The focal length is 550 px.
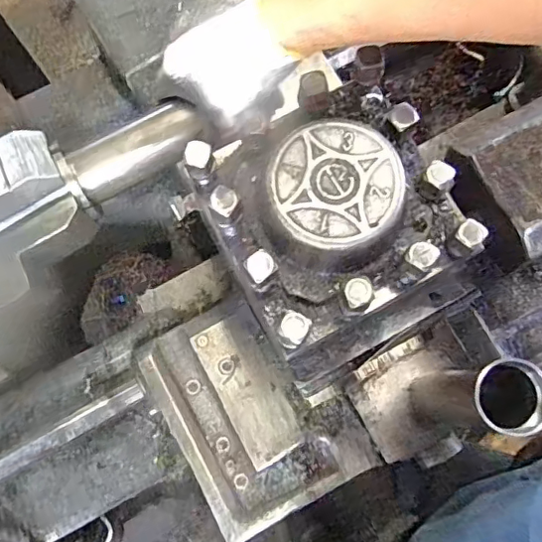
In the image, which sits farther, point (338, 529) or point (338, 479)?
point (338, 529)

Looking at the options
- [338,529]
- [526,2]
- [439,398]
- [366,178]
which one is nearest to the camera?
[526,2]

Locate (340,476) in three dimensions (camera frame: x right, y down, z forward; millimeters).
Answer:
(63, 186, 499)

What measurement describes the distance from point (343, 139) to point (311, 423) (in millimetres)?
279

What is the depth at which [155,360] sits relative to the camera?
52.9 centimetres

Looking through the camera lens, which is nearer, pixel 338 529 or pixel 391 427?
pixel 391 427

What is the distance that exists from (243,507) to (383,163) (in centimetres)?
34.0

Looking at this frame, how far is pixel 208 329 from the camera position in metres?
0.529

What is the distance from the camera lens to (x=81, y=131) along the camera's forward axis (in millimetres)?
575

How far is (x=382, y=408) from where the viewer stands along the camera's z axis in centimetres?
49.4

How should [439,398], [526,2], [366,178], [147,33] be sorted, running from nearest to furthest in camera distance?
1. [526,2]
2. [366,178]
3. [439,398]
4. [147,33]

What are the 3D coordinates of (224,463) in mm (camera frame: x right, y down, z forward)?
(-43, 178, 512)

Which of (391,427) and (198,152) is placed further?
(391,427)

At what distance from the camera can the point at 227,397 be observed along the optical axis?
51.7 centimetres

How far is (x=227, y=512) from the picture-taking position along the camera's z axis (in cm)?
49.8

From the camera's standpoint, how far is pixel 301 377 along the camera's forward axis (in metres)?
0.454

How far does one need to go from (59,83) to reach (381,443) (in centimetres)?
47.8

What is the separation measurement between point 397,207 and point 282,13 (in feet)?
0.444

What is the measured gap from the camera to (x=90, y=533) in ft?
2.301

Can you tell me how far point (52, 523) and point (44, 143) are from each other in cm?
42.7

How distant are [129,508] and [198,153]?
1131mm

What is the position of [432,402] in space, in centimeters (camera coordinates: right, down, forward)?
(14.3, 11.6, 49.0)

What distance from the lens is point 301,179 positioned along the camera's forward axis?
13.07 inches
